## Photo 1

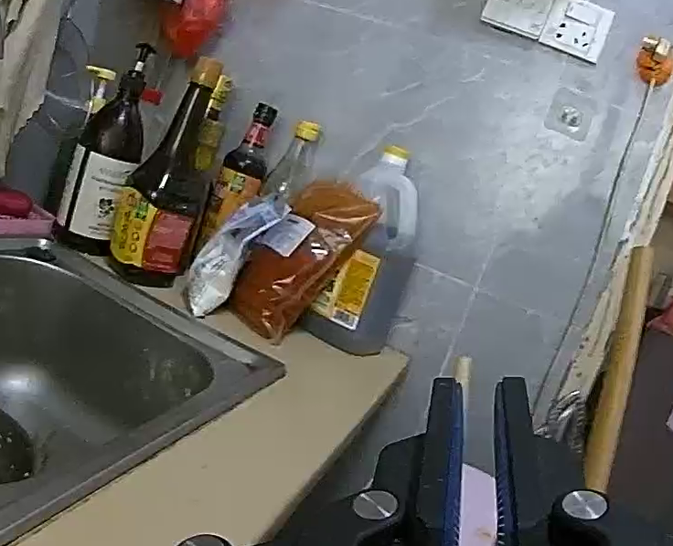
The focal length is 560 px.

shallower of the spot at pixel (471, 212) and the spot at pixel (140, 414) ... the spot at pixel (140, 414)
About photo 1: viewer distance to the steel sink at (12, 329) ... 56.1 cm
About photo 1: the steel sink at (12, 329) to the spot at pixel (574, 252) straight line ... 70.3 cm
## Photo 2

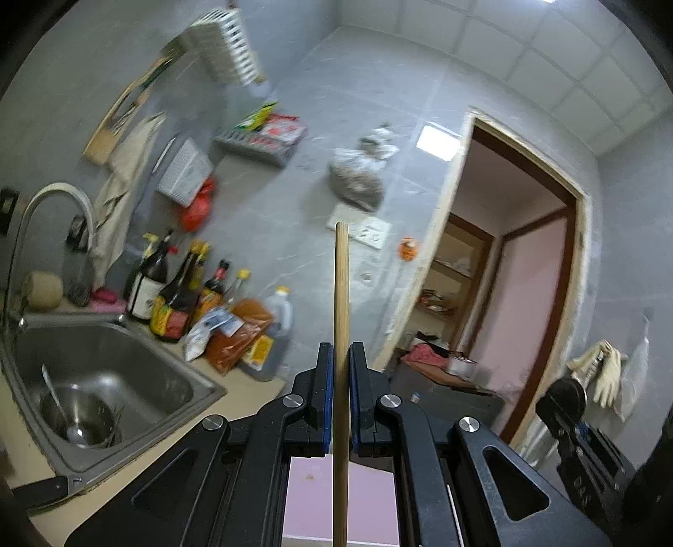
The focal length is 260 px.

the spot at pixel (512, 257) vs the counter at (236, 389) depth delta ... 112.5 cm
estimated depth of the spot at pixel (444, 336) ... 202.3 cm
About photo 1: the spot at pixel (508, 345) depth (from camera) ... 72.3 cm
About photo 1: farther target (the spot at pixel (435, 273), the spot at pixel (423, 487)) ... the spot at pixel (435, 273)
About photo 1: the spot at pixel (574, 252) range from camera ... 69.0 cm
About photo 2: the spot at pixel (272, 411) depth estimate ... 7.2 cm
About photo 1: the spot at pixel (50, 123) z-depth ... 65.9 cm
